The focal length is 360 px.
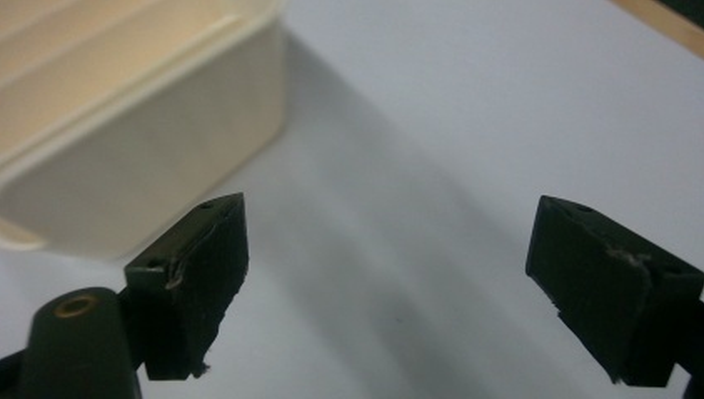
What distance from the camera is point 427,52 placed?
9.68 inches

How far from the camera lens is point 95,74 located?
0.212 metres

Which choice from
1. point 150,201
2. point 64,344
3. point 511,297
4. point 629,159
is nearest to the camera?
point 64,344

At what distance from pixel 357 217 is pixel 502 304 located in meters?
0.088

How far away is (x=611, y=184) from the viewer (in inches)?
8.48

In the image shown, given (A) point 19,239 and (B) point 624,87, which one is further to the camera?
(B) point 624,87

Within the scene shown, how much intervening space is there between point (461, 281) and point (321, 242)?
77mm

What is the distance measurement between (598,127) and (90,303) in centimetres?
27.0

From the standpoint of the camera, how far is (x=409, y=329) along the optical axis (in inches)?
7.12

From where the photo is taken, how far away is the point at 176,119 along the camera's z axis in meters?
0.134

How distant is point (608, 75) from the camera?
0.246 meters

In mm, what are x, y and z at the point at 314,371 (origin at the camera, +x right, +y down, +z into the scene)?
(-18, 82, 172)

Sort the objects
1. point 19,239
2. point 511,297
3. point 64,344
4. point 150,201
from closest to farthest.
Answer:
point 64,344, point 19,239, point 150,201, point 511,297

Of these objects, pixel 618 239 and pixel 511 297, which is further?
pixel 511 297

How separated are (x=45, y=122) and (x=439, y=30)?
0.254 m

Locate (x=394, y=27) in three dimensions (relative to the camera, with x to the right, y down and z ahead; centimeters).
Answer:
(3.0, -12.0, 25.3)

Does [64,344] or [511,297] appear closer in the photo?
[64,344]

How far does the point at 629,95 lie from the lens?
0.240m

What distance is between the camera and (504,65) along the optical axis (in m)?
0.245

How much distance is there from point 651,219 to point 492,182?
9.4cm

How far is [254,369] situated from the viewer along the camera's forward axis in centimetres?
17.1

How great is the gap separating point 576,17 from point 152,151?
296 mm

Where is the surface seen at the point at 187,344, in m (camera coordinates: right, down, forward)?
(-0.031, 0.027, 0.068)
